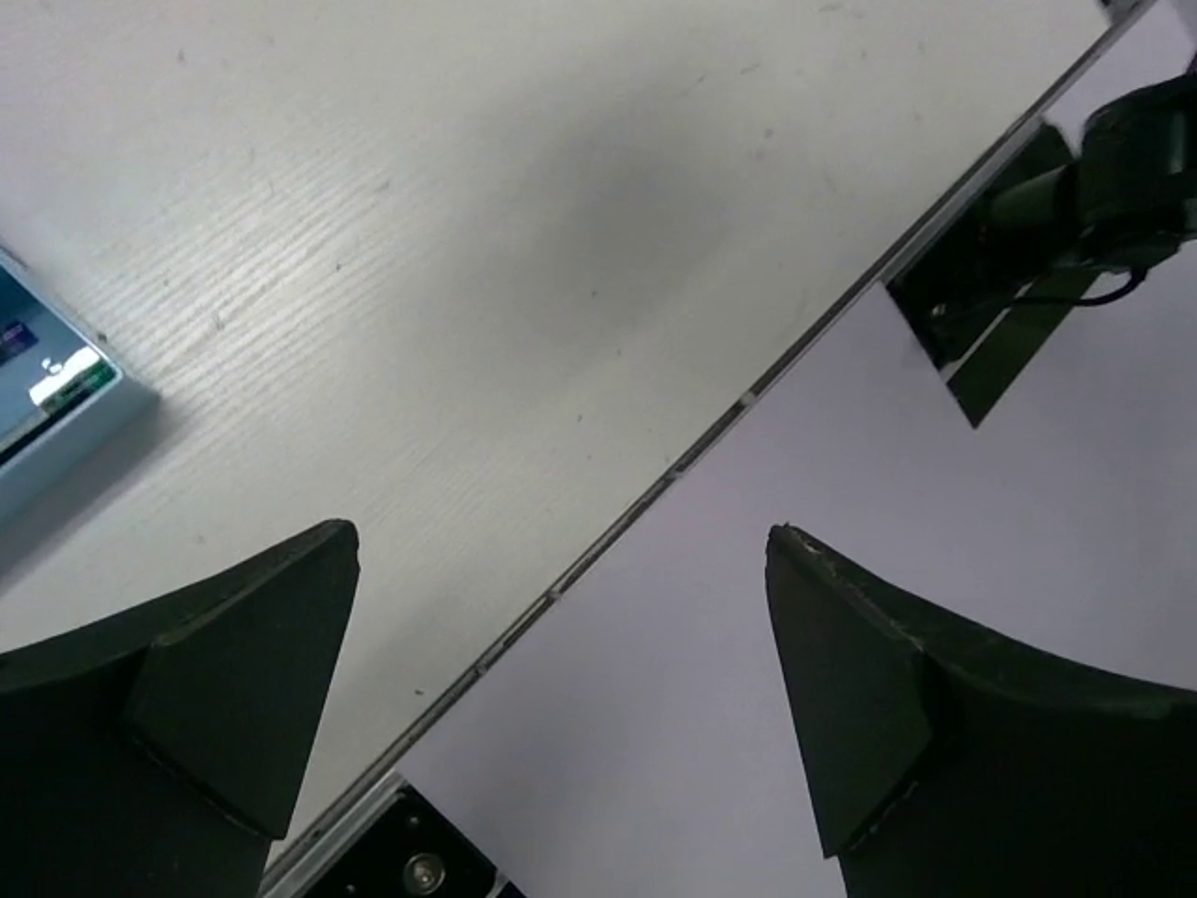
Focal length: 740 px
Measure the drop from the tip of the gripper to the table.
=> I'd estimate 229 mm.
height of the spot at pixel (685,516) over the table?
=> Its height is 0 mm.
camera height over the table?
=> It's 371 mm up.
